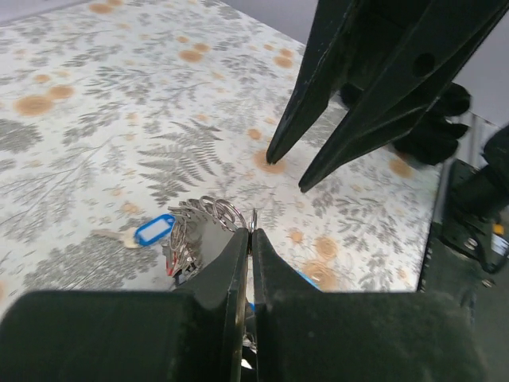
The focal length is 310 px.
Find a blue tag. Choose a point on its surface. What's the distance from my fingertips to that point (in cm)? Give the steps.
Where the fingertips would meet: pixel (248, 233), depth ~ 14.9 cm
Blue tag: pixel (153, 229), depth ~ 32.5 cm
Forward = object depth - fingertip depth = 32.5 - 14.9 = 17.6 cm
Right of the fingertips ~ -10.5 cm
Down from the fingertips ~ 1.8 cm
Straight-line distance = sqrt(forward**2 + right**2 + down**2) = sqrt(17.6**2 + (-10.5)**2 + 1.8**2) = 20.6 cm
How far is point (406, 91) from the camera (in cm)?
12.9
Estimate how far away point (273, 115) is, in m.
0.50
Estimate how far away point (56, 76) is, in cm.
43.2
